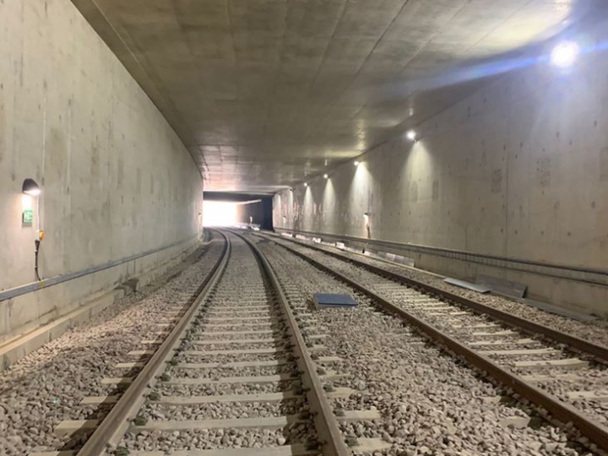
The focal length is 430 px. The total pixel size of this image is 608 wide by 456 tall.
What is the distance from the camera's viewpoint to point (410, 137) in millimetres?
16406

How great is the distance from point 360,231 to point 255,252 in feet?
18.7

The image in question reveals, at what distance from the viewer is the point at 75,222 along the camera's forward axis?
289 inches

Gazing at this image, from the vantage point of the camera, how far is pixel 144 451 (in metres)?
3.15

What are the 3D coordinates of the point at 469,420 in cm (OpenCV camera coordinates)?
(141, 163, 368)

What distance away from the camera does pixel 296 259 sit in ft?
60.5

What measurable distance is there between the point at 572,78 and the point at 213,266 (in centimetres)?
1216

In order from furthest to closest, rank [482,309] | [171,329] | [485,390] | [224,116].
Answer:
[224,116] → [482,309] → [171,329] → [485,390]

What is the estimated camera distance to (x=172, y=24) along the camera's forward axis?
25.3ft

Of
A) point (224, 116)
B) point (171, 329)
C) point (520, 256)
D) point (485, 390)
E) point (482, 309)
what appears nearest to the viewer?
point (485, 390)

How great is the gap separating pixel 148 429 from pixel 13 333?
10.2 ft

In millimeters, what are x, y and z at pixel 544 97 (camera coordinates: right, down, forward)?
(4866, -2642, 8762)

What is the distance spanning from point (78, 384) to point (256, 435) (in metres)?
2.22

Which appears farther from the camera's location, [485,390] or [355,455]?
[485,390]

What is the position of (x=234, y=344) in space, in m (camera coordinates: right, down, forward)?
(-0.95, 1.60, 5.95)

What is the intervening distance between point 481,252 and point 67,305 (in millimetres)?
9456

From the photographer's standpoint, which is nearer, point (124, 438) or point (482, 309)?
point (124, 438)

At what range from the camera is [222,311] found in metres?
8.13

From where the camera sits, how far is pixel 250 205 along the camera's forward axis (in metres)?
74.0

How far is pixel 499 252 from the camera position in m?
10.4

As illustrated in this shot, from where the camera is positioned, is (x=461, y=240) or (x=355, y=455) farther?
(x=461, y=240)

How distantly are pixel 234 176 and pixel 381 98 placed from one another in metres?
22.5

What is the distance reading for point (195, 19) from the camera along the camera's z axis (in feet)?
24.6
